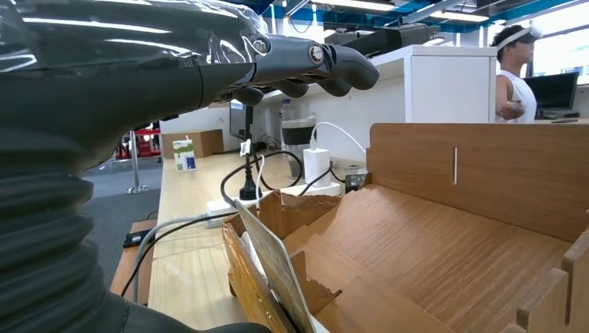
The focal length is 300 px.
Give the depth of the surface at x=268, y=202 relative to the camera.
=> I'd say 24.0 cm.
